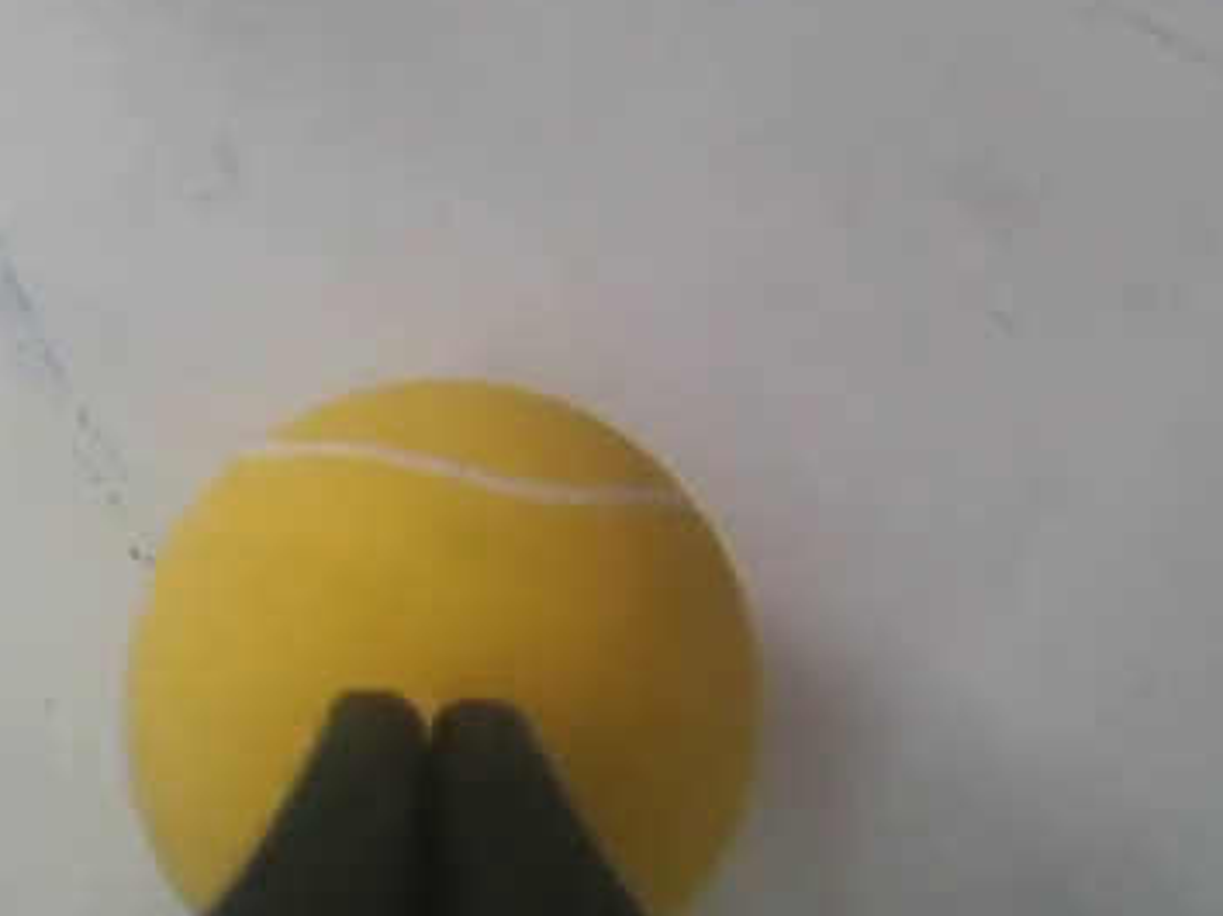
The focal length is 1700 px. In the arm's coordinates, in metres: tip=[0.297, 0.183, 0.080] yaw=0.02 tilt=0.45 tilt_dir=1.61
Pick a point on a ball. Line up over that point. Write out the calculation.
Ball: pixel (443, 544)
Going straight down, the gripper lands at: (417, 723)
Offset right in the image ≈ 0.001 m
Offset up in the image ≈ 0.020 m
Image right, in the arm's axes = (cos(yaw), sin(yaw)) = (cos(0.02), sin(0.02)) = (1.000, 0.020)
Image up, in the arm's axes = (-sin(yaw), cos(yaw)) = (-0.020, 1.000)
Move = offset right × image right + offset up × image up = 0.001 × (1.000, 0.020) + 0.020 × (-0.020, 1.000) = (0.001, 0.020) m
New position = tip + move = (0.297, 0.183) + (0.001, 0.020) = (0.298, 0.203) m
Distance to move = √(0.001² + 0.020²) = 0.02002 m
Already lined up (within 0.02 m)? 0.02002 ≥ 0.02, so no
